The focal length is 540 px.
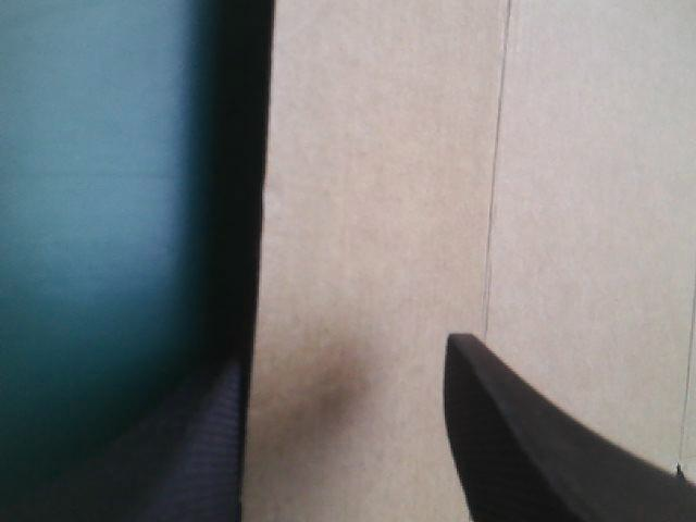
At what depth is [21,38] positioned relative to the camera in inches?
3.67

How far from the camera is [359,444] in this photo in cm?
13.2

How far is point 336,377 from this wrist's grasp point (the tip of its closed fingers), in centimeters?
0.7

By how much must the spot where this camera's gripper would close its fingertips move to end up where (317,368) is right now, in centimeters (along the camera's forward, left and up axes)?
(0.1, 0.8, 0.1)

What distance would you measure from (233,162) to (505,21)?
0.101 metres

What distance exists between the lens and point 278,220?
0.367 feet

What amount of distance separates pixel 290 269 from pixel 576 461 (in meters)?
0.065

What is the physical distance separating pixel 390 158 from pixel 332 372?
0.054 m

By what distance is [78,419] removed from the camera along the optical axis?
0.336 feet

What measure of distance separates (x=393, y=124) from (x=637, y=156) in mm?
143

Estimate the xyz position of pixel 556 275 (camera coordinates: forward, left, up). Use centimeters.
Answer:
(19.4, -7.6, -1.5)

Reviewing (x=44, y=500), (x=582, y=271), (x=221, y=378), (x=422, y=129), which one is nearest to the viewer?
(x=44, y=500)

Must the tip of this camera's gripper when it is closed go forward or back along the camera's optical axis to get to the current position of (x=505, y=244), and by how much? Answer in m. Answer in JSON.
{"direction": "forward", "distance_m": 0.052}

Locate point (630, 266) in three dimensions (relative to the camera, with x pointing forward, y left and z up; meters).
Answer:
(0.229, -0.121, -0.014)

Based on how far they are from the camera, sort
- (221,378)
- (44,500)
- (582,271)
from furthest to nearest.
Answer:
(582,271), (221,378), (44,500)

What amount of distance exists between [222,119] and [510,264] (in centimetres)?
10.6

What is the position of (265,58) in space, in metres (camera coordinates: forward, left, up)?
(0.120, 0.017, 0.039)

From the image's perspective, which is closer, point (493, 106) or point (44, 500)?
point (44, 500)

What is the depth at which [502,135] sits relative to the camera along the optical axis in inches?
6.61

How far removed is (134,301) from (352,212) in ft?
0.169

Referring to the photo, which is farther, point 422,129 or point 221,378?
point 422,129

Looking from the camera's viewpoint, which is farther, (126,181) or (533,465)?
(126,181)

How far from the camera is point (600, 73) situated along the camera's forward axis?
0.203m

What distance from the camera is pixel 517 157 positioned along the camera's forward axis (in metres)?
0.174

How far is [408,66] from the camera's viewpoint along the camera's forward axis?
0.453 ft

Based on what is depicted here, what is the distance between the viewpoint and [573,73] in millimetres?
192

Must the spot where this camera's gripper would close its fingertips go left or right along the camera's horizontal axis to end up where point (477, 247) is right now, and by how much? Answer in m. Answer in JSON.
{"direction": "right", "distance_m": 0.039}
